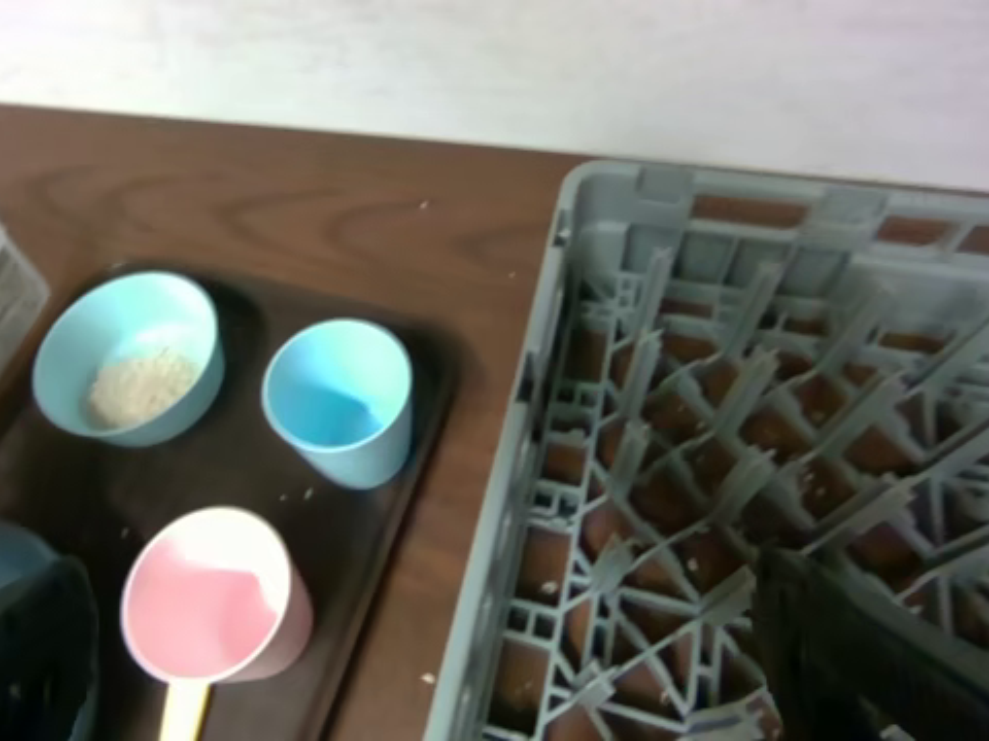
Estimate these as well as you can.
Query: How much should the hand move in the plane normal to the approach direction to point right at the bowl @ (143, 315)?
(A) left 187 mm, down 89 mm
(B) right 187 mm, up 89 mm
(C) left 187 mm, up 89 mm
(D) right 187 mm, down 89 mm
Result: (A) left 187 mm, down 89 mm
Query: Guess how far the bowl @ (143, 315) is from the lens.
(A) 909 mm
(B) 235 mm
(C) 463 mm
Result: (C) 463 mm
